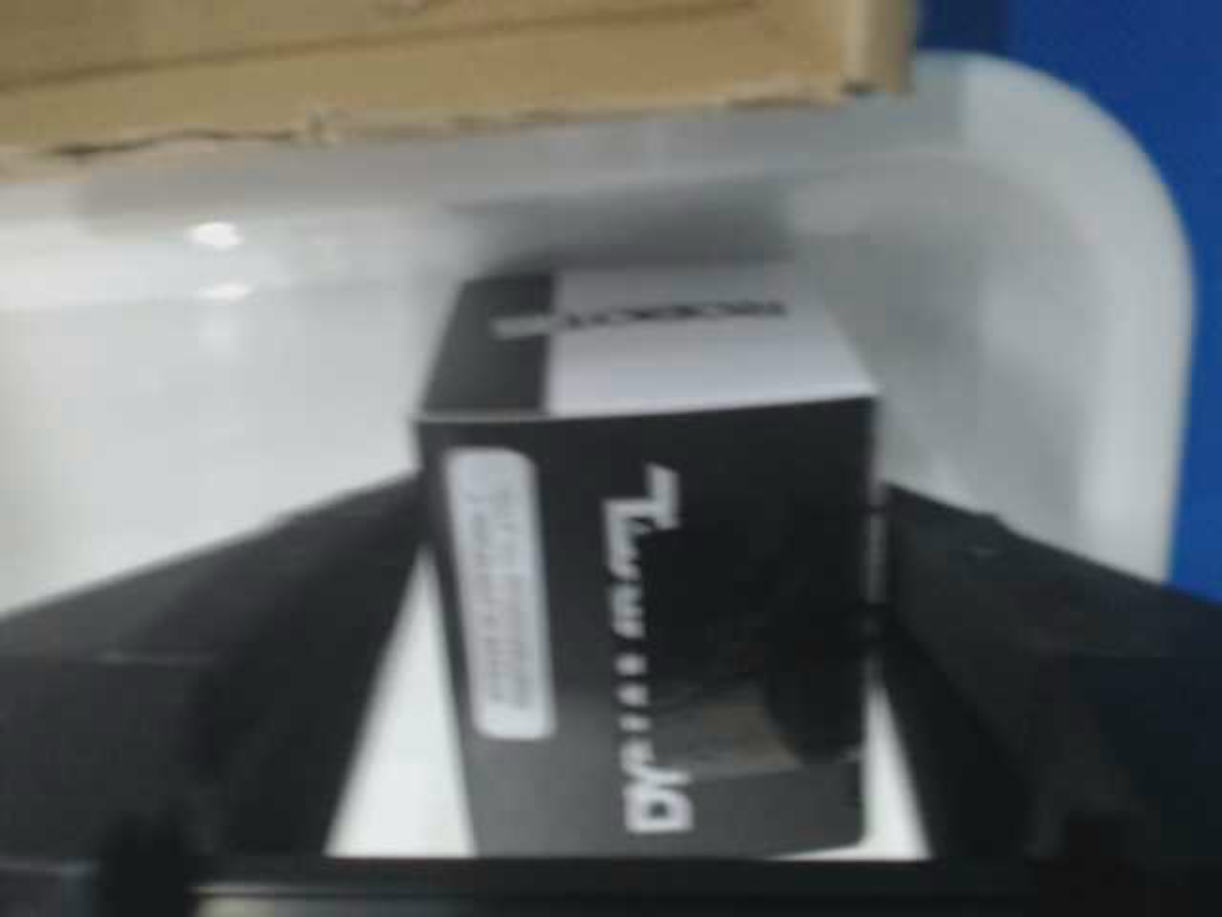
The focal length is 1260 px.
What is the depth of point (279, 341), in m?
0.180
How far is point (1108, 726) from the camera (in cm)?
8.6
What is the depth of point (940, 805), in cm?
12.4
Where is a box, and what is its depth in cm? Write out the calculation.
Position in the image: (646, 444)
Edge pixels: (438, 560), (865, 560)
Span in the image = 865 - 438 = 427 px
Real span: about 4.5 cm
Distance = focal length * real span / span in the image = 1260 * 4.5 / 427 = 13.3 cm
